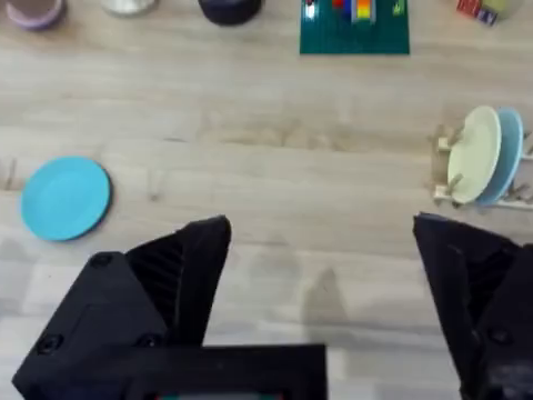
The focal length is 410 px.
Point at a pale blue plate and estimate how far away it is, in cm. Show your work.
Position in the image: (66, 195)
Edges: (33, 231), (98, 165)
Apparent span = √((98 - 33)² + (231 - 165)²) = 93 px
Real span ≈ 11.5 cm
Depth = focal length × real span / apparent span = 410 × 11.5 / 93 = 50.7 cm
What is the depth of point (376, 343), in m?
0.478
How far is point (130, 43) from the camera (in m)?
0.605
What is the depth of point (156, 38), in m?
0.607
